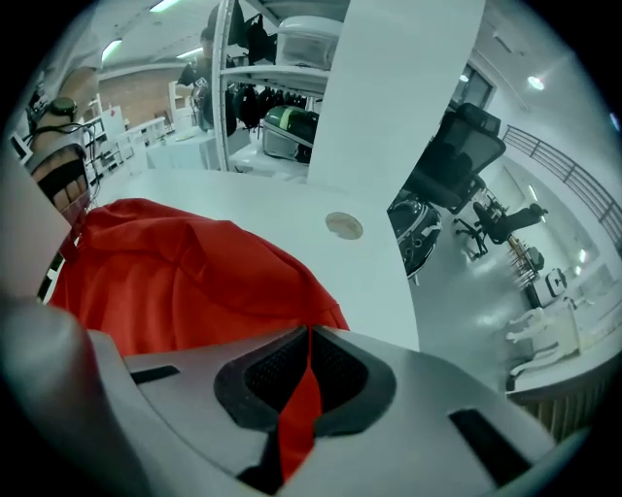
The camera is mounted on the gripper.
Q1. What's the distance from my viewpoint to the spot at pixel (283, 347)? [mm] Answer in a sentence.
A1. The camera sees the spot at pixel (283, 347) at a depth of 78 mm.

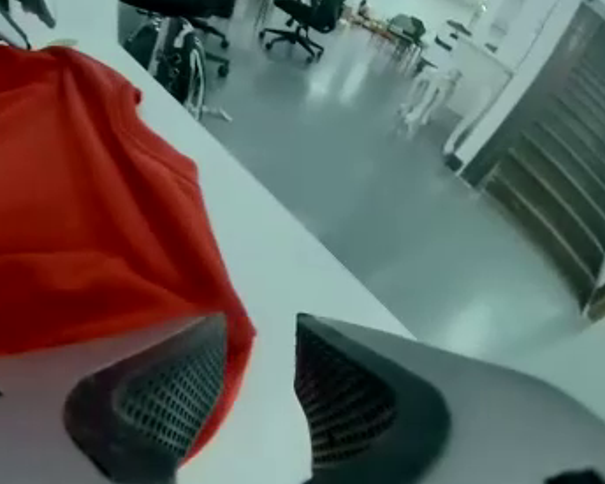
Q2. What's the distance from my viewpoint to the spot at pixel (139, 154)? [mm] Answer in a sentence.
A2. The camera sees the spot at pixel (139, 154) at a depth of 180 mm.

